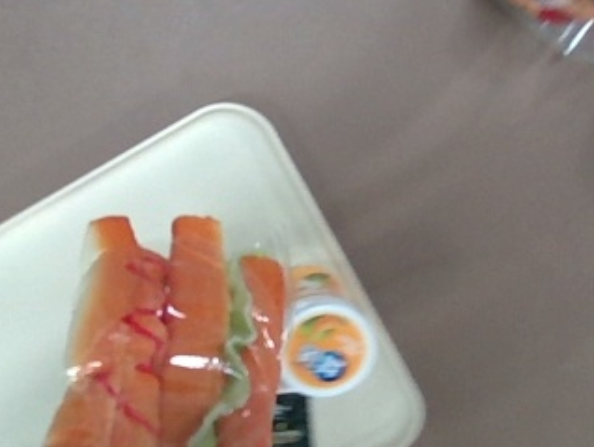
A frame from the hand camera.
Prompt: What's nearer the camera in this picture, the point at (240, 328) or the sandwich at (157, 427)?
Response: sandwich at (157, 427)

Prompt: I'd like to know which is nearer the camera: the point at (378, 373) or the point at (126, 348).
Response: point at (126, 348)

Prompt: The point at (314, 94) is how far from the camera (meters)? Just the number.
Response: 0.443

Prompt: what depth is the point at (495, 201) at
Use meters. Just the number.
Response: 0.474

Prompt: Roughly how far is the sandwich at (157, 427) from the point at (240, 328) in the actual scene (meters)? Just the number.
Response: 0.035

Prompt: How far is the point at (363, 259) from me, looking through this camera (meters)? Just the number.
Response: 0.472

